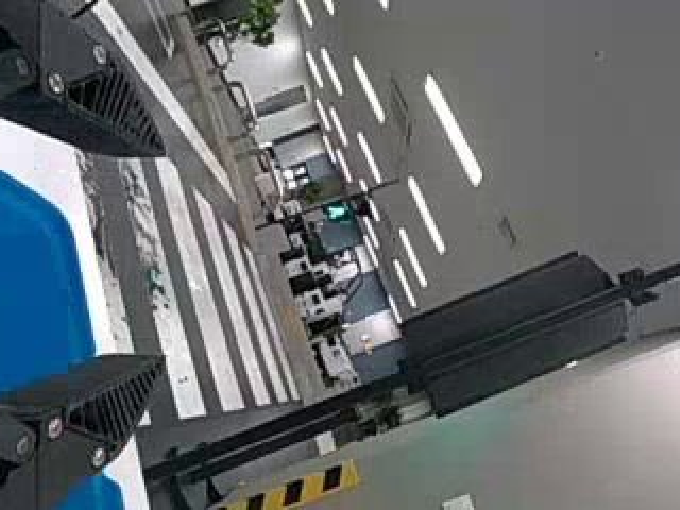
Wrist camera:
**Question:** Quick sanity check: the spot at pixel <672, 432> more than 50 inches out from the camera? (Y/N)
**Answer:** Y

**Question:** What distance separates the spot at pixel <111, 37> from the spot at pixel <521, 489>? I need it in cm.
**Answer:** About 420.3 centimeters.

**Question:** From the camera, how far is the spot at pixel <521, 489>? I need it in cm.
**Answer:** Around 204.0 centimeters.

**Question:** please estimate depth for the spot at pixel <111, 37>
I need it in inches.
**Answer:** About 144.5 inches from the camera.

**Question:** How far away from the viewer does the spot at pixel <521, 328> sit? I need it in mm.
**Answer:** Depth: 1501 millimeters.

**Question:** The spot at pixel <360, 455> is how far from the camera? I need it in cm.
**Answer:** Approximately 218.9 centimeters.

